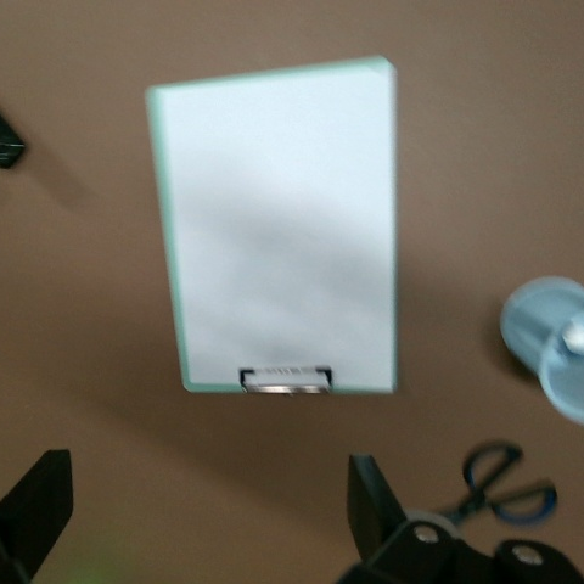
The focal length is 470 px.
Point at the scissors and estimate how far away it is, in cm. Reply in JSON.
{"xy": [505, 453], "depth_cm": 46.6}
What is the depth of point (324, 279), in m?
0.457
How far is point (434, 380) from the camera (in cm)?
46.3
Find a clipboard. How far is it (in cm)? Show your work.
Location: (275, 161)
Endpoints: (270, 71), (274, 392)
Size in pixels = √((274 - 270)² + (392 - 71)²) = 321 px
Physical size ≈ 31.0 cm
Depth = focal length × physical size / size in pixels = 470 × 31.0 / 321 = 45.4 cm
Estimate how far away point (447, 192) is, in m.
0.421
